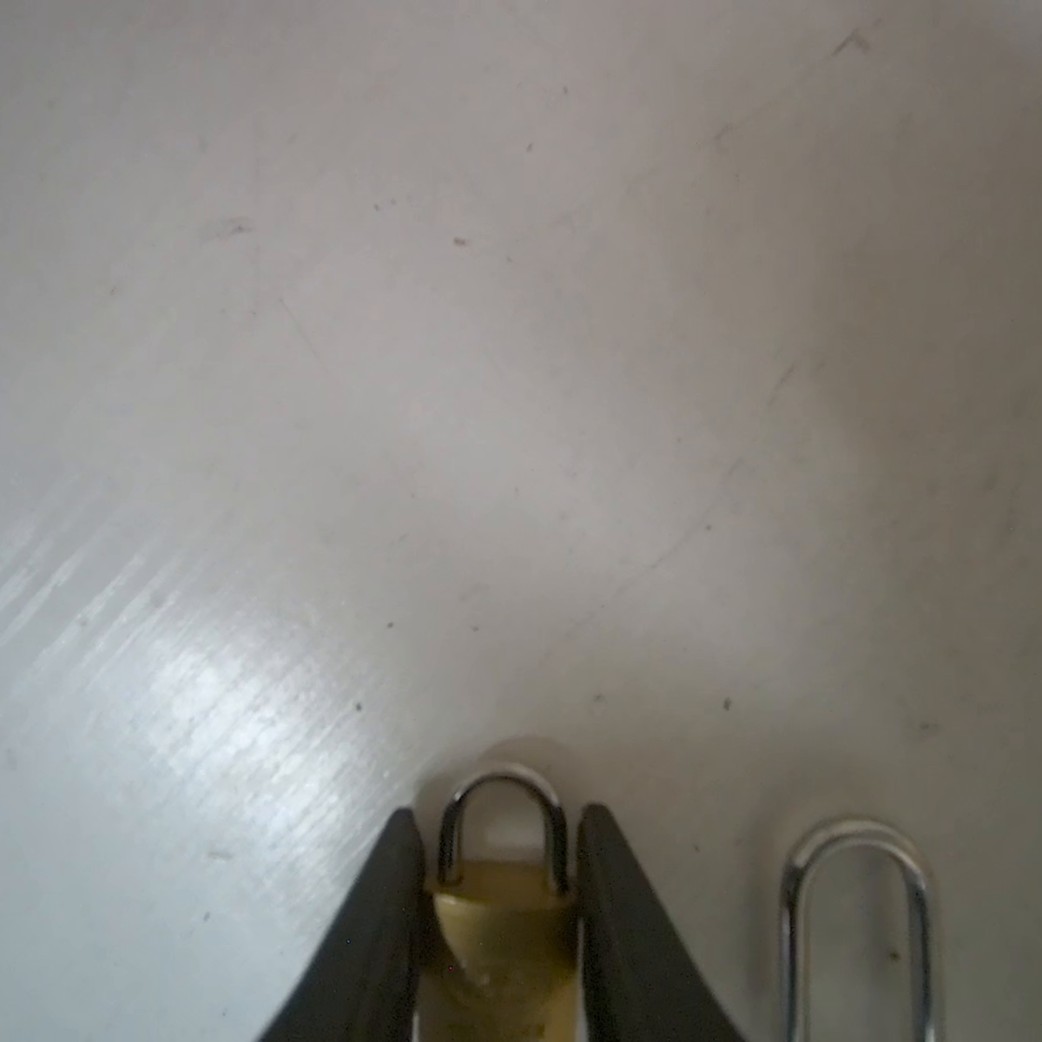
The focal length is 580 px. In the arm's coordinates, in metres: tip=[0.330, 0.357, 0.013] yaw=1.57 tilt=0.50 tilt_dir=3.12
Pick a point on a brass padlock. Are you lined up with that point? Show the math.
Brass padlock: pixel (502, 939)
Where the gripper would land: (496, 839)
Gap right in the image ≈ 0.001 m
Gap up in the image ≈ -0.008 m
Image right, in the arm's axes = (cos(yaw), sin(yaw)) = (cos(1.57), sin(1.57)) = (0.001, 1.000)
Image up, in the arm's axes = (-sin(yaw), cos(yaw)) = (-1.000, 0.001)
Move = gap right × image right + gap up × image up = 0.001 × (0.001, 1.000) + (-0.008) × (-1.000, 0.001) = (0.008, 0.001) m
New position = tip + move = (0.330, 0.357) + (0.008, 0.001) = (0.338, 0.358) m
Length of the move = √(0.008² + 0.001²) = 0.008 m
Lined up (within 0.02 m)? 0.008 < 0.02, so yes
